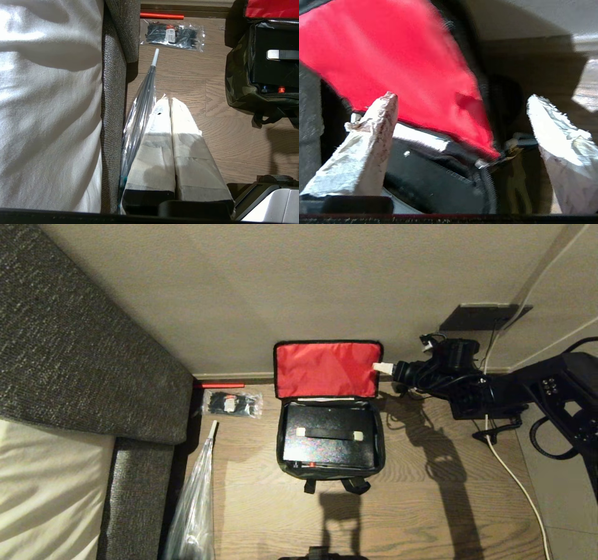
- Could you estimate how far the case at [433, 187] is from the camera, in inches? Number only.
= 9.9
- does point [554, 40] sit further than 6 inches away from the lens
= yep
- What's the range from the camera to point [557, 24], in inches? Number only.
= 8.5
